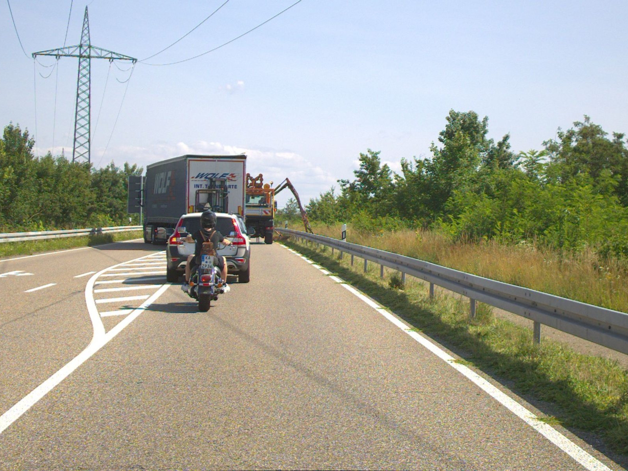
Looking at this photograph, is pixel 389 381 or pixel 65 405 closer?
pixel 65 405

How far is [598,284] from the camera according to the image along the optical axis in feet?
78.0

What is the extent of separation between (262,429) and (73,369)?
155 inches

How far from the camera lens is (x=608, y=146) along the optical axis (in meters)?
57.7

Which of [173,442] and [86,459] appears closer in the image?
[86,459]

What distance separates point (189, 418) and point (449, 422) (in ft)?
6.25

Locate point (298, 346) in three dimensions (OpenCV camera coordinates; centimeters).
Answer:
(-17, 126, 1543)

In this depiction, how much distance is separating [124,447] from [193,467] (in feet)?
2.57

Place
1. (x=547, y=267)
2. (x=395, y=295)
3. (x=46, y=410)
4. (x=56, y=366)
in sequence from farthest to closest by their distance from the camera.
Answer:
(x=547, y=267), (x=395, y=295), (x=56, y=366), (x=46, y=410)

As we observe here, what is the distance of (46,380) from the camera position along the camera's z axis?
12.0 meters

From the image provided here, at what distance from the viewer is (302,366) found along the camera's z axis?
13.5 metres

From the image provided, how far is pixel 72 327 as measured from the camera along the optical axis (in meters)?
17.6

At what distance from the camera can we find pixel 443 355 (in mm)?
14622

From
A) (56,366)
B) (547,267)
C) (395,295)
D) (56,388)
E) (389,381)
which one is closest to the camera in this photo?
(56,388)

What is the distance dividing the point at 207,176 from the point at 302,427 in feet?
155

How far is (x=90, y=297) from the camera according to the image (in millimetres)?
23568

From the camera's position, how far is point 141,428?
369 inches

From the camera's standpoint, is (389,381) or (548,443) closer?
(548,443)

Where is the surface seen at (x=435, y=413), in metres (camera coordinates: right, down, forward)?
(0.92, 1.34, 10.19)

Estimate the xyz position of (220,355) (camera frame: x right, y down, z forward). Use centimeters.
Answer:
(-100, 127, 1430)

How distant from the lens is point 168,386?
1165cm

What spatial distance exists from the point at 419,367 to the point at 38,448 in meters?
5.49

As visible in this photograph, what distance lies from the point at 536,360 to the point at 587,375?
49.4 inches
